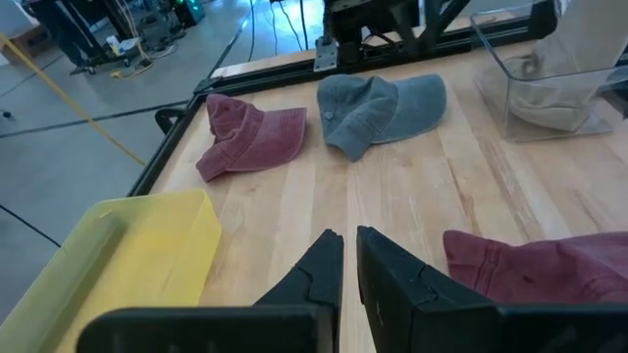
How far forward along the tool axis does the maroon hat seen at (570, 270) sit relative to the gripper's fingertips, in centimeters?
11.3

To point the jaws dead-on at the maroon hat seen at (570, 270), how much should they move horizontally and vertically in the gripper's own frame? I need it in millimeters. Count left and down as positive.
-190, 96

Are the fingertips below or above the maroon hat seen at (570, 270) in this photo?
above

